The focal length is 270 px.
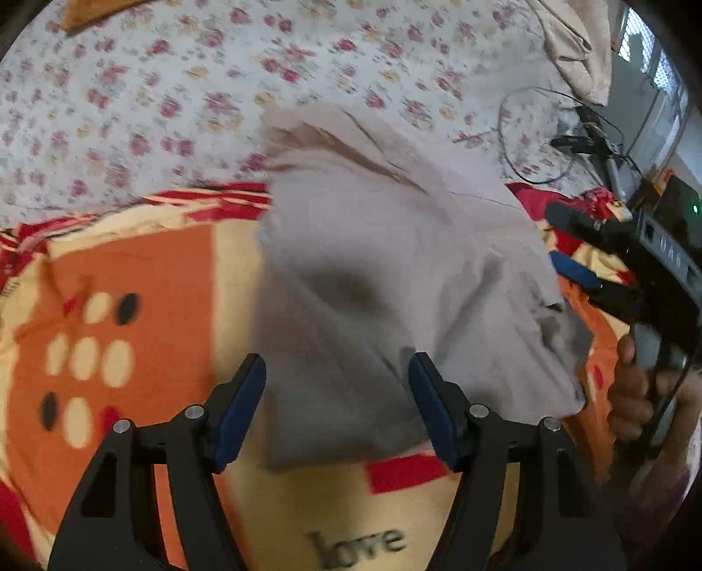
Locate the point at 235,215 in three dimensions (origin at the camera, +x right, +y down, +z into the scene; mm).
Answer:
(-110, -76, 265)

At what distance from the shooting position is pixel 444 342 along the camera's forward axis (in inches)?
5.08

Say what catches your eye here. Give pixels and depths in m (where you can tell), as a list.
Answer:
- orange patterned blanket [145,281]: 0.191 m
- floral bedsheet [176,88]: 0.216 m
- beige garment [386,272]

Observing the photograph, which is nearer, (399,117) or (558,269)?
(558,269)

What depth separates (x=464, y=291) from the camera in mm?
140

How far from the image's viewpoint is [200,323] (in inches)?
7.00

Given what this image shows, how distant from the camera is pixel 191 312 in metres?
0.181

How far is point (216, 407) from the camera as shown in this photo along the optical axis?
0.075m

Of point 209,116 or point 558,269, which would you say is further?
point 209,116

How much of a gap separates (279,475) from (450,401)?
4.11 inches

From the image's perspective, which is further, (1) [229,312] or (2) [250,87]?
(2) [250,87]

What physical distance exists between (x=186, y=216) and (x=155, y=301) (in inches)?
4.74

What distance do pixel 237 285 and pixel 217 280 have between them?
1.8 centimetres

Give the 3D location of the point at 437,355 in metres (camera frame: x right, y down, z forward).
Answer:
(0.049, 0.034, 0.126)

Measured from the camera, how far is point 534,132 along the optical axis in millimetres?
368

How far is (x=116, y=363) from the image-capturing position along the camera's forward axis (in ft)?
0.453

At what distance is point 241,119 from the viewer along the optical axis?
0.256 m

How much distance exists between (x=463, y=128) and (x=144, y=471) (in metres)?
0.484
